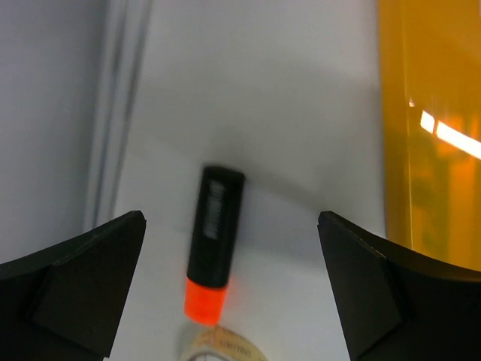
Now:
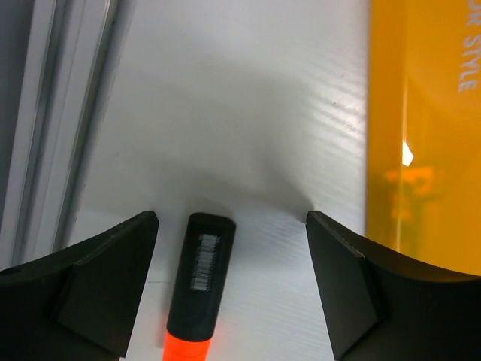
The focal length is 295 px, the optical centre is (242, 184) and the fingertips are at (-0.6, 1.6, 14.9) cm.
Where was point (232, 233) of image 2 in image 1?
[240, 185]
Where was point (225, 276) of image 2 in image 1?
[235, 227]
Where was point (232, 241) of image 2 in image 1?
[241, 192]
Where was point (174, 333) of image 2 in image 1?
[193, 279]
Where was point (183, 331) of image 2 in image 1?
[200, 277]
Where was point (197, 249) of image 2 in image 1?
[208, 198]
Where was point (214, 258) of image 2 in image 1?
[222, 208]
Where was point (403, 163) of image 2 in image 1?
[420, 125]
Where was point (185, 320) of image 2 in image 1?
[200, 266]
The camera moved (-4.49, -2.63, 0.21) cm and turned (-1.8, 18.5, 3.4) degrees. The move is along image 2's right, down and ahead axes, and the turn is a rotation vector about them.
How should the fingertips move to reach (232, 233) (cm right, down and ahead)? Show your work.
In image 1: (240, 185)
Lens distortion: small
Without the rotation = (240, 185) rotated by (1.8, -18.5, -3.4) degrees = (141, 179)
Parallax in x = 141 - 232 = -91 px
Pixels from centre = 141 - 242 = -101 px
Depth = (focal length × move right - pixels from centre × move ahead) / parallax = (295 × (-4.49) - (-101) × 0.21) / (-91) = (-1324.55 - (-21.21)) / (-91) = -1303.34 / (-91) = 14.3 cm
Right of the camera = (x - centre x) × depth / focal length = (232 - 242) × 14.3 / 295 = -0.5 cm
Down from the camera = (y - centre y) × depth / focal length = (233 - 184) × 14.3 / 295 = 2.4 cm
Offset = (right, down, depth) - fingertips = (-0.5, 2.4, 14.3) - (-0.6, 1.6, 14.9) = (0.1, 0.8, -0.6) cm
Between the fingers? yes
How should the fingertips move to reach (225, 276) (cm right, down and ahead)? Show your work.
In image 1: (235, 227)
Lens distortion: small
Without the rotation = (235, 227) rotated by (1.8, -18.5, -3.4) degrees = (138, 223)
Parallax in x = 138 - 225 = -87 px
Pixels from centre = 138 - 242 = -104 px
Depth = (focal length × move right - pixels from centre × move ahead) / parallax = (295 × (-4.49) - (-104) × 0.21) / (-87) = (-1324.55 - (-21.84)) / (-87) = -1302.71 / (-87) = 15.0 cm
Right of the camera = (x - centre x) × depth / focal length = (225 - 242) × 15.0 / 295 = -0.9 cm
Down from the camera = (y - centre y) × depth / focal length = (276 - 184) × 15.0 / 295 = 4.7 cm
Offset = (right, down, depth) - fingertips = (-0.9, 4.7, 15.0) - (-0.6, 1.6, 14.9) = (-0.3, 3.1, 0.1) cm
Between the fingers? no
